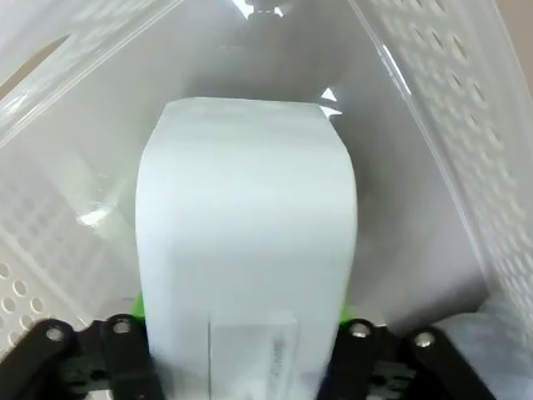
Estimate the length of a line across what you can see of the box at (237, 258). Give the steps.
Actual span ≈ 4.2 cm
Edges: (139, 258), (352, 258)
Span in the image = 352 - 139 = 213 px
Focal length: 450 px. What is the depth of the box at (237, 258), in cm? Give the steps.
Depth = focal length × actual span / span in the image = 450 × 4.2 / 213 = 8.9 cm
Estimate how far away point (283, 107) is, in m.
0.11
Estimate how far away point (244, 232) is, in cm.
8.2
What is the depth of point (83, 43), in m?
0.15
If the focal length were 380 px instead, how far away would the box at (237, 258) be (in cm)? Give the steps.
Depth = focal length × actual span / span in the image = 380 × 4.2 / 213 = 7.5 cm
